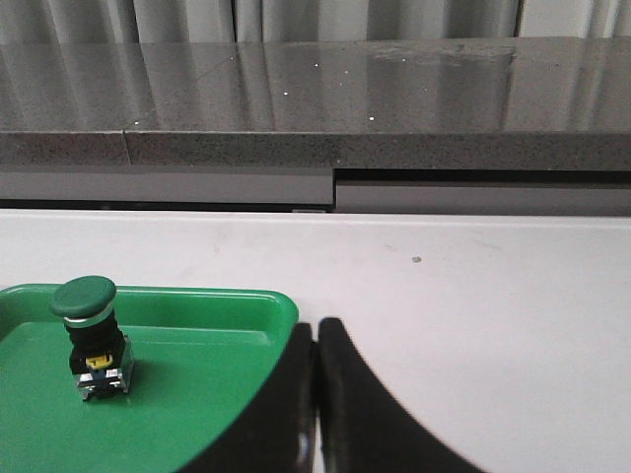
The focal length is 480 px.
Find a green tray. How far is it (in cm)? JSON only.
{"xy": [207, 345], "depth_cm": 37.2}
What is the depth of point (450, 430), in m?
0.302
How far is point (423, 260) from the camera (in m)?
0.467
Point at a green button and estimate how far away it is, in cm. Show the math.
Pixel: (82, 298)
Endpoints: (53, 297), (113, 297)
Size in the image = 113 − 53 = 60 px
True size ≈ 3.5 cm
Depth = focal length × true size ÷ size in the image = 480 × 3.5 ÷ 60 = 28.0 cm
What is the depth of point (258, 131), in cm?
51.4
